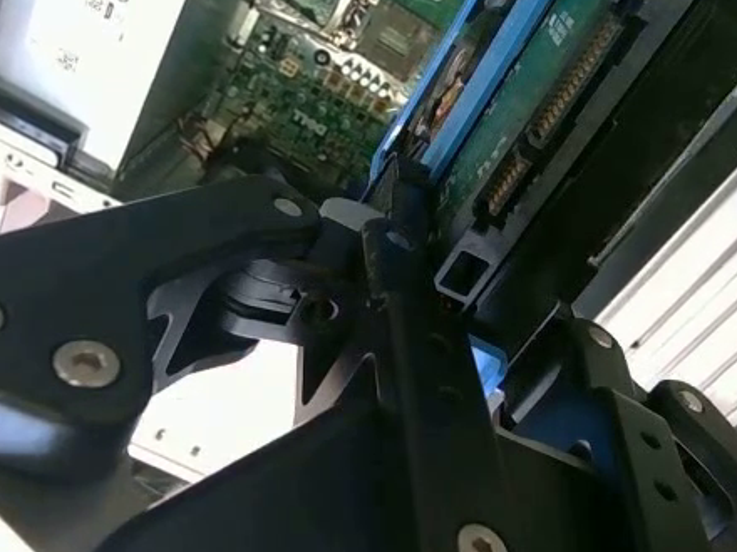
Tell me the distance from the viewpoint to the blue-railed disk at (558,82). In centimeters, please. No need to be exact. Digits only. 12
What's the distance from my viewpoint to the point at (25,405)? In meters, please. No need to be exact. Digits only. 0.07
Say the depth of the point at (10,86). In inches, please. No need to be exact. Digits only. 14
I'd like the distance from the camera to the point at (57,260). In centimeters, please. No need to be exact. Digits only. 8
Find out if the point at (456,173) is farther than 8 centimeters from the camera yes
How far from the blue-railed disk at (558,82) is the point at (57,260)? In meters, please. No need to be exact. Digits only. 0.08
